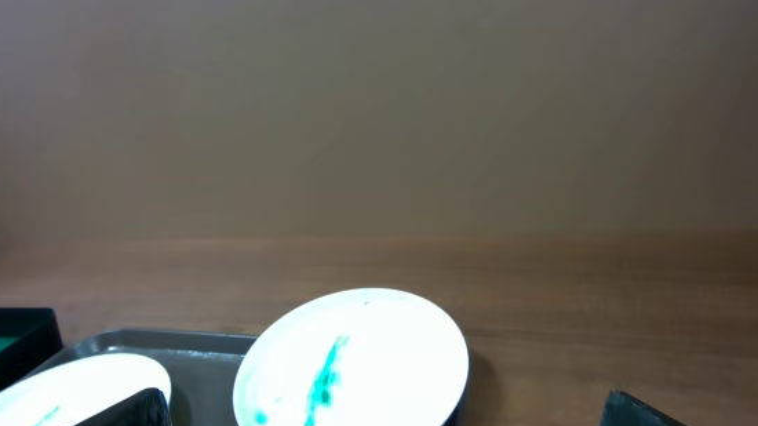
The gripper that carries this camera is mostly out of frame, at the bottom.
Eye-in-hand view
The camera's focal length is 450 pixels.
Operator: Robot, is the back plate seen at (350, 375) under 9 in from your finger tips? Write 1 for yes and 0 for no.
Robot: 0
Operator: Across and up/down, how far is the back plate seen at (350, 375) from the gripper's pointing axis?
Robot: left: 1.2 in / down: 7.0 in
